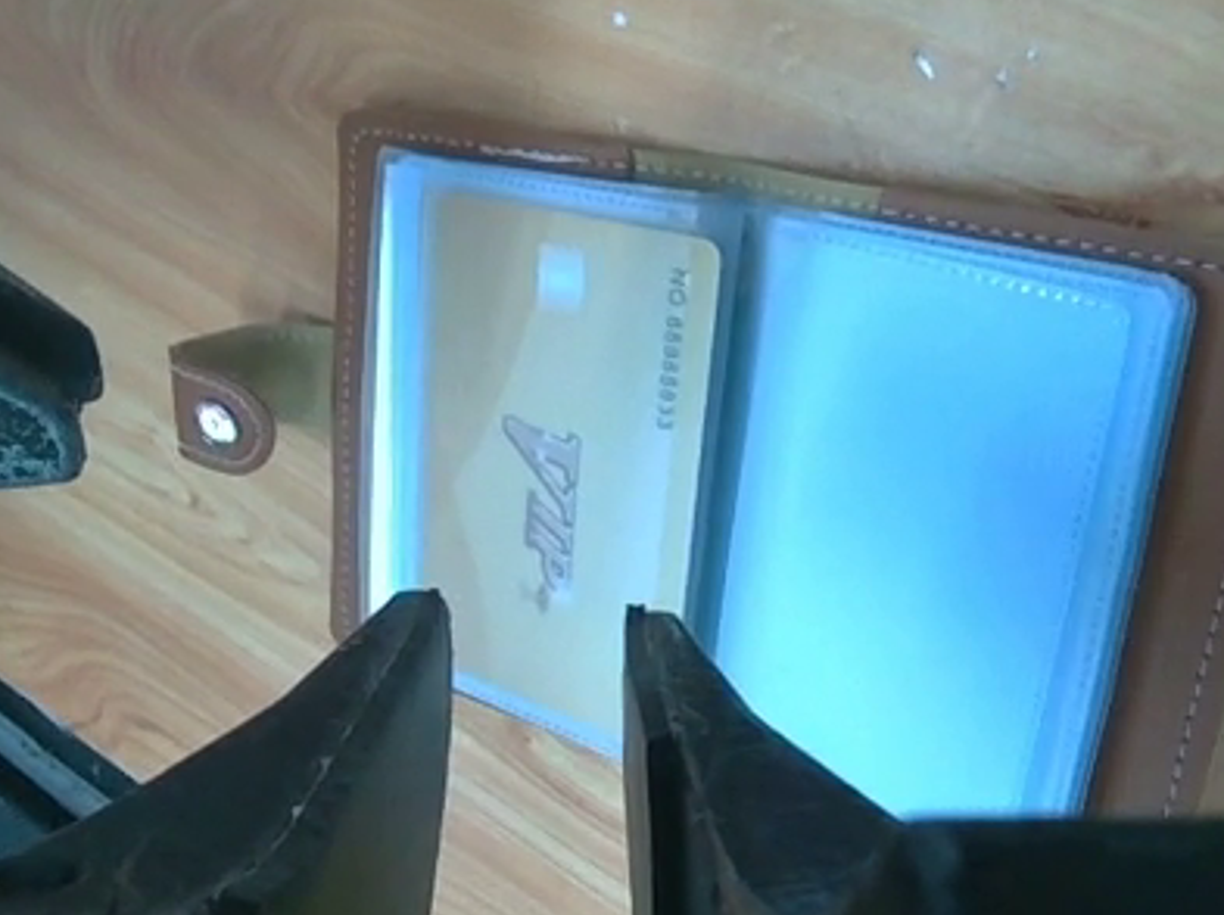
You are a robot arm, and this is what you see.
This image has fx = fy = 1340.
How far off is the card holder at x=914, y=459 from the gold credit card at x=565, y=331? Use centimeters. 5.9 cm
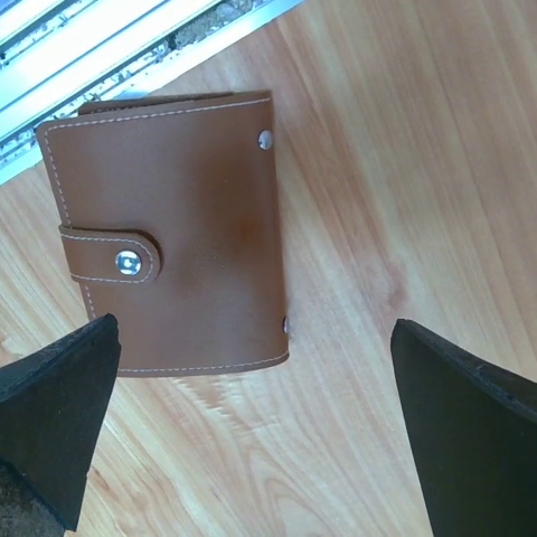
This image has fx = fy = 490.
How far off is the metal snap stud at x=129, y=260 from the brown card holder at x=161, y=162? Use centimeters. 3.8 cm
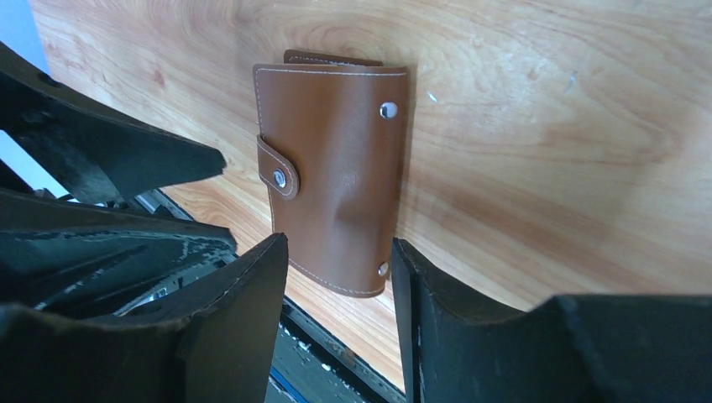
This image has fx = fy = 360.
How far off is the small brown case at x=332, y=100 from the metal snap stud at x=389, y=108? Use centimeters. 2.3 cm
